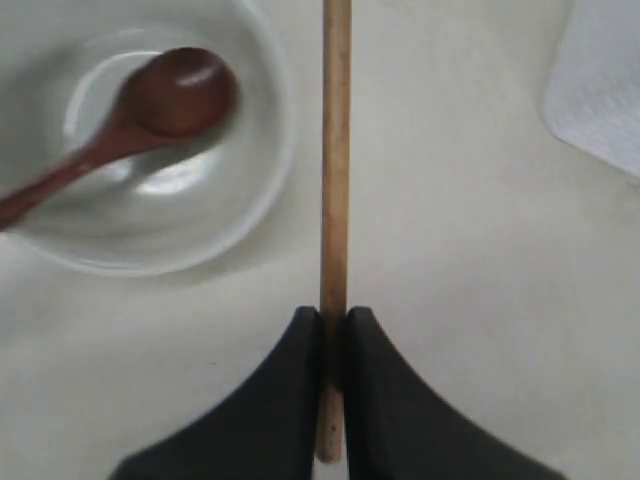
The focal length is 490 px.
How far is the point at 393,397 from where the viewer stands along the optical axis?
3.02 inches

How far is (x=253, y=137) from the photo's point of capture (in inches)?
8.95

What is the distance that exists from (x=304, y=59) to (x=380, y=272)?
0.364ft

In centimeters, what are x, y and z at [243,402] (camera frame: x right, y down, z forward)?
(-1.1, 2.7, 7.4)

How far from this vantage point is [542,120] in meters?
0.253

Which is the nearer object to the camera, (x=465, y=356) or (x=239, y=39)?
(x=239, y=39)

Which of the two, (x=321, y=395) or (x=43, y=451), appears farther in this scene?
(x=43, y=451)

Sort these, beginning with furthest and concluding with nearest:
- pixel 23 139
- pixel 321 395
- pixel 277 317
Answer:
pixel 277 317 → pixel 23 139 → pixel 321 395

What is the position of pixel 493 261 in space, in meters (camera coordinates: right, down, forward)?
(0.088, 0.021, 0.249)

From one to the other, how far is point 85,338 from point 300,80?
0.521 ft

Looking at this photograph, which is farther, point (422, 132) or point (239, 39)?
point (422, 132)

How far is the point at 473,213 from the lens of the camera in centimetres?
24.9

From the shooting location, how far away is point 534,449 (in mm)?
250

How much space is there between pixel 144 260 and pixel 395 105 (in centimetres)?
14.0

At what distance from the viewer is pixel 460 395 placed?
0.247m

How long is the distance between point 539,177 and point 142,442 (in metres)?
0.232

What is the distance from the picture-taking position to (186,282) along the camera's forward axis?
0.235 meters

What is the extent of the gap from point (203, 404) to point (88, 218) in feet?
0.332

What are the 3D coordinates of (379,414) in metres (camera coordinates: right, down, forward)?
(0.009, 0.028, 0.071)

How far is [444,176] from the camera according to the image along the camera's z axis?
247 millimetres

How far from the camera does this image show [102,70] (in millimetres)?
228

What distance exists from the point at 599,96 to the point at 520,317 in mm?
120

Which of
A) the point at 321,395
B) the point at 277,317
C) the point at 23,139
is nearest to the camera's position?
the point at 321,395
